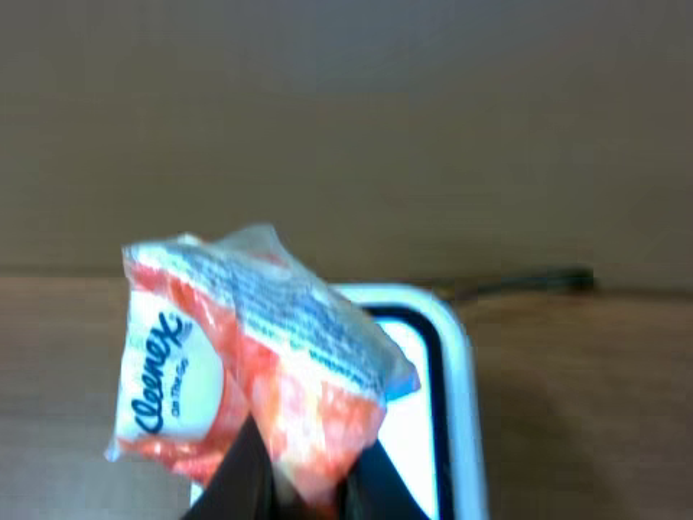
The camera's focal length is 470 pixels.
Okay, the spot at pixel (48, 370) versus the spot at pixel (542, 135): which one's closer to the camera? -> spot at pixel (542, 135)
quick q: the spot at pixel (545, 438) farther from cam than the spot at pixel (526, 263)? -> No
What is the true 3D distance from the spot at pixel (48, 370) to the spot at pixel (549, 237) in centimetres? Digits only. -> 28.4
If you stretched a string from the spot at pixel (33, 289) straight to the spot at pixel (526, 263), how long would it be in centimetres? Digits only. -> 30.8
